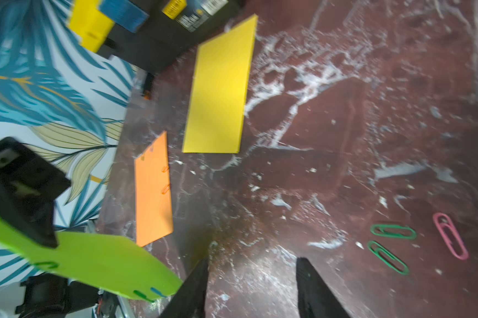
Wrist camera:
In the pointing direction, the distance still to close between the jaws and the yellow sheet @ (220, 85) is 11.1 in.
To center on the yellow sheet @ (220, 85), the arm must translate left.
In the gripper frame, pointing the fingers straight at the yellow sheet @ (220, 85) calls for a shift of 2.2 in left and 2.2 in up.
